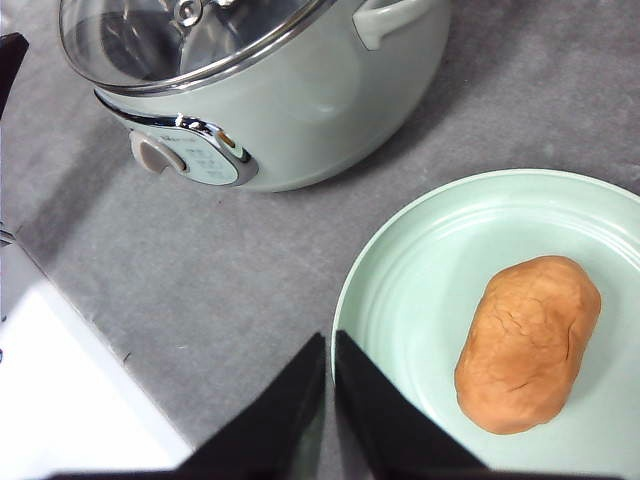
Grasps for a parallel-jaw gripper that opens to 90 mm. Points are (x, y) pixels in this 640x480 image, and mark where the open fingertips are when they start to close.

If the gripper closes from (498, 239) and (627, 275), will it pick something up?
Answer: No

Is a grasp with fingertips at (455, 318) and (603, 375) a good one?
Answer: Yes

